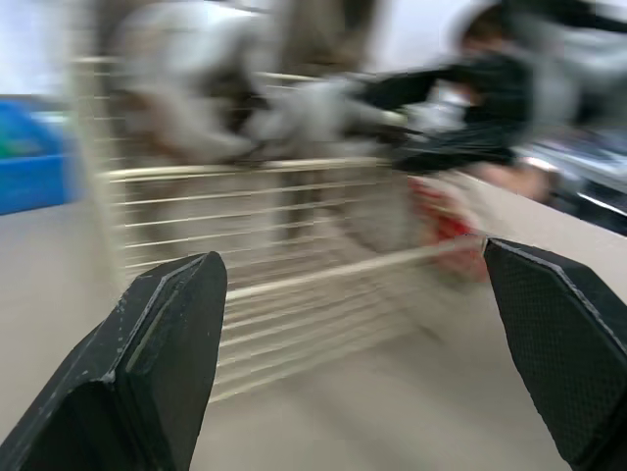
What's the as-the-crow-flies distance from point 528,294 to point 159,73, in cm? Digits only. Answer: 15.8
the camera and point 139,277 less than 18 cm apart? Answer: Yes
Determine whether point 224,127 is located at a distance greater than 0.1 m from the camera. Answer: Yes
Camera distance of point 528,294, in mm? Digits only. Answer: 81
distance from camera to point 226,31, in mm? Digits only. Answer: 167
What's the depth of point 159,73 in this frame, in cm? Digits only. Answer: 16.2
